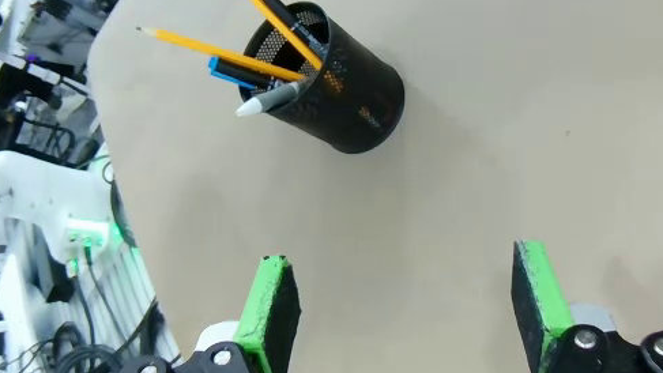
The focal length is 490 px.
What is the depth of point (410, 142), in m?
0.366
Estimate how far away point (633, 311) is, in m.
0.260
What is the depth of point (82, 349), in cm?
66.9
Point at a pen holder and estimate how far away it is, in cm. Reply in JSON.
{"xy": [349, 106], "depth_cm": 33.3}
